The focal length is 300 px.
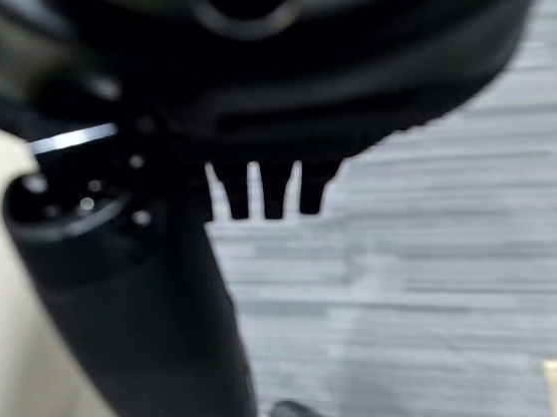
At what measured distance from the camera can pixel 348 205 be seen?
0.697 metres

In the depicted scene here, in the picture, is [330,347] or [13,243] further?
[330,347]

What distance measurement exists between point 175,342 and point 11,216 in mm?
46

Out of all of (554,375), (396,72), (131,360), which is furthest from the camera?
(554,375)

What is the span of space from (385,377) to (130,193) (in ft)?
1.996

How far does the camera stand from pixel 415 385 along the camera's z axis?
1.725ft

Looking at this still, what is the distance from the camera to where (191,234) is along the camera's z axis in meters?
0.076

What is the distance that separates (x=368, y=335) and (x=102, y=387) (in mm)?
576

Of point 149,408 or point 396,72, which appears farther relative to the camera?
point 149,408

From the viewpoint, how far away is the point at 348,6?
0.044m

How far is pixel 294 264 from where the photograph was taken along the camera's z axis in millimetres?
659

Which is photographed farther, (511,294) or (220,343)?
(511,294)

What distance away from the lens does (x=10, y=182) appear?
0.062 meters

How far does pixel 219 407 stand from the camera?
0.095 meters

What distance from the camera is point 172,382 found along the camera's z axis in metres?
0.082

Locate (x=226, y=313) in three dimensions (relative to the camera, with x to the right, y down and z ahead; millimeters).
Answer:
(-16, 33, 92)

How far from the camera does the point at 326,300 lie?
2.016ft

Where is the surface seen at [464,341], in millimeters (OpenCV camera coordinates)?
(333, 240, 546)

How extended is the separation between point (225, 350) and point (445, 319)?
0.600m

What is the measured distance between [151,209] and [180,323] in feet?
0.103

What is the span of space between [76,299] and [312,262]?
610 mm

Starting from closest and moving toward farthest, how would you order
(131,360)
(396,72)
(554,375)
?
(396,72) → (131,360) → (554,375)

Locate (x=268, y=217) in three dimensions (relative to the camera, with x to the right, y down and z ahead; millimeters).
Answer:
(-5, 4, 139)
